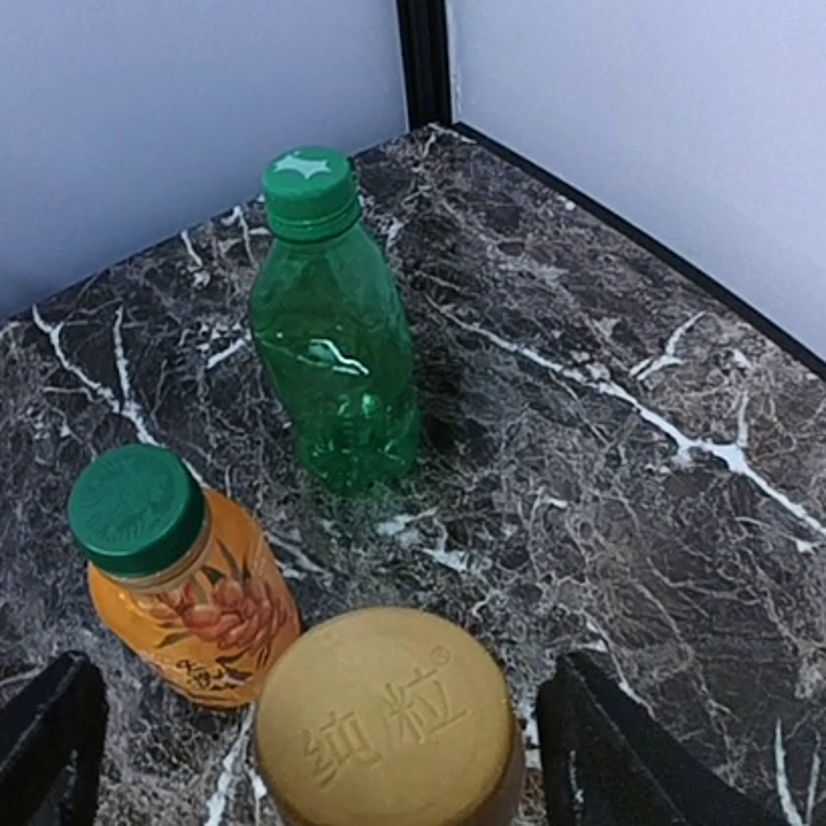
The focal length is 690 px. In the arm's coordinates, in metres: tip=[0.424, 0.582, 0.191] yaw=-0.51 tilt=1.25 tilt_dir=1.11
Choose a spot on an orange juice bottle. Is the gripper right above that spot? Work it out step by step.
Orange juice bottle: pixel (186, 582)
Spot straight below the gripper: (325, 694)
Error right in the picture ≈ -0.052 m
Error up in the picture ≈ 0.059 m
Picture right, in the arm's axes = (cos(yaw), sin(yaw)) = (cos(-0.51), sin(-0.51)) = (0.873, -0.488)
Picture up, in the arm's axes = (-sin(yaw), cos(yaw)) = (0.488, 0.873)
Move = error right * picture right + error up * picture up = -0.052 * (0.873, -0.488) + 0.059 * (0.488, 0.873) = (-0.017, 0.077) m
New position = tip + move = (0.424, 0.582) + (-0.017, 0.077) = (0.407, 0.659) m
Distance to move = sqrt((-0.017)^2 + 0.077^2) = 0.079 m
Lined up (within 0.02 m)? 0.079 >= 0.02, so no
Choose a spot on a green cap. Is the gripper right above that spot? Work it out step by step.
Green cap: pixel (136, 507)
Spot straight below the gripper: (325, 694)
Error right in the picture ≈ -0.061 m
Error up in the picture ≈ 0.070 m
Picture right, in the arm's axes = (cos(yaw), sin(yaw)) = (cos(-0.51), sin(-0.51)) = (0.873, -0.488)
Picture up, in the arm's axes = (-sin(yaw), cos(yaw)) = (0.488, 0.873)
Move = error right * picture right + error up * picture up = -0.061 * (0.873, -0.488) + 0.070 * (0.488, 0.873) = (-0.019, 0.091) m
New position = tip + move = (0.424, 0.582) + (-0.019, 0.091) = (0.405, 0.673) m
Distance to move = sqrt((-0.019)^2 + 0.091^2) = 0.093 m
Lined up (within 0.02 m)? 0.093 >= 0.02, so no
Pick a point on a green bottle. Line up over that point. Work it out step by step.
Green bottle: pixel (330, 330)
Spot straight below the gripper: (325, 694)
Error right in the picture ≈ -0.007 m
Error up in the picture ≈ 0.146 m
Picture right, in the arm's axes = (cos(yaw), sin(yaw)) = (cos(-0.51), sin(-0.51)) = (0.873, -0.488)
Picture up, in the arm's axes = (-sin(yaw), cos(yaw)) = (0.488, 0.873)
Move = error right * picture right + error up * picture up = -0.007 * (0.873, -0.488) + 0.146 * (0.488, 0.873) = (0.065, 0.131) m
New position = tip + move = (0.424, 0.582) + (0.065, 0.131) = (0.489, 0.713) m
Distance to move = sqrt(0.065^2 + 0.131^2) = 0.146 m
Already lined up (within 0.02 m)? 0.146 >= 0.02, so no
